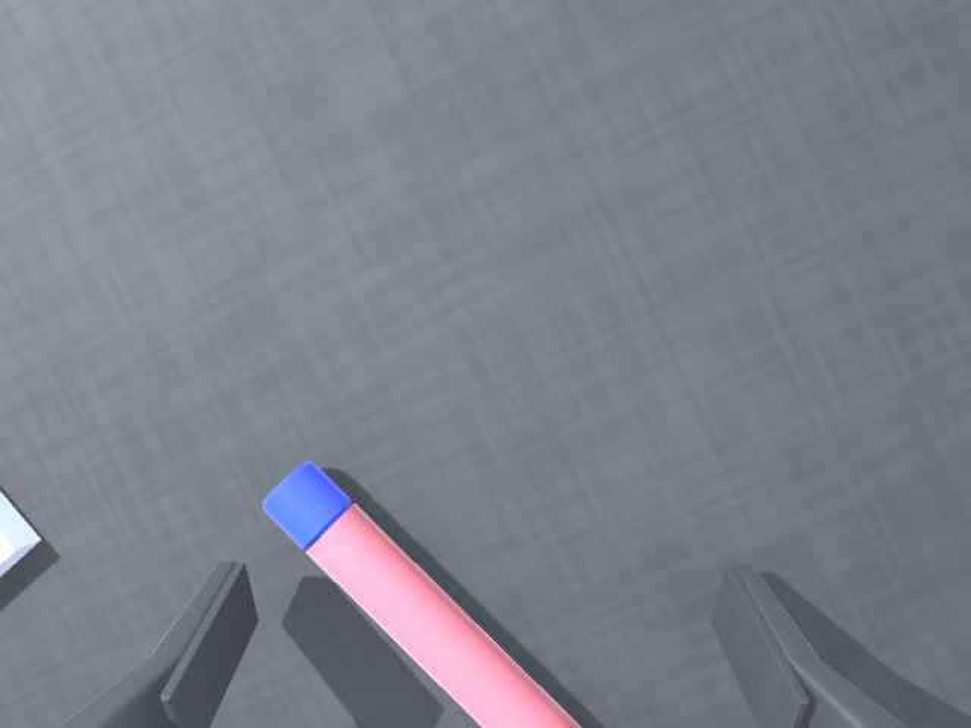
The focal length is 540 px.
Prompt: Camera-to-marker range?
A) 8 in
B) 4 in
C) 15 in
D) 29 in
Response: B)

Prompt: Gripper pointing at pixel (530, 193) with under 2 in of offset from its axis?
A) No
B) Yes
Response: A)

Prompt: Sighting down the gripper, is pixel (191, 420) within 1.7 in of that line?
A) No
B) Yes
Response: A)

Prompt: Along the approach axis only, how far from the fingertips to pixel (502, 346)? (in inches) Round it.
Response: 1 in

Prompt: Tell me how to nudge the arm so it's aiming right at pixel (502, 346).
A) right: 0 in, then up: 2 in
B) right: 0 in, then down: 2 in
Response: A)

